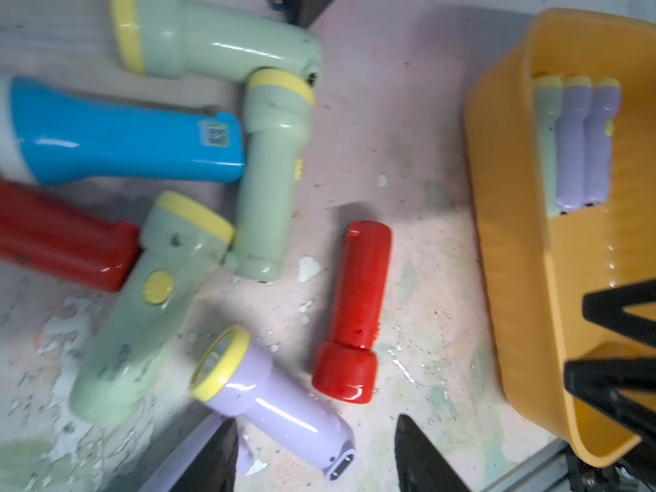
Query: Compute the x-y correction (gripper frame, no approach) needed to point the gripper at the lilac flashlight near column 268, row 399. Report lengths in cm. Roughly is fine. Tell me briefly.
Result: It's 3 cm to the left and 6 cm down.
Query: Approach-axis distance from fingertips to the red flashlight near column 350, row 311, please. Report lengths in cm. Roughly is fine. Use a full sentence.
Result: For the fingertips to be even with the red flashlight near column 350, row 311, the arm must advance 10 cm.
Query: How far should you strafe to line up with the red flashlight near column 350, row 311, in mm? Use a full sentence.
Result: To line the gripper up with the red flashlight near column 350, row 311, it needs to move 24 mm to the right.
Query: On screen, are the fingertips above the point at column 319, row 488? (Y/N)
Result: Y.
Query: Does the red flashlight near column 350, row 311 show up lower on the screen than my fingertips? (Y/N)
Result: N.
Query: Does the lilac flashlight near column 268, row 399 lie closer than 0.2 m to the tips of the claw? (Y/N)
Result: Y
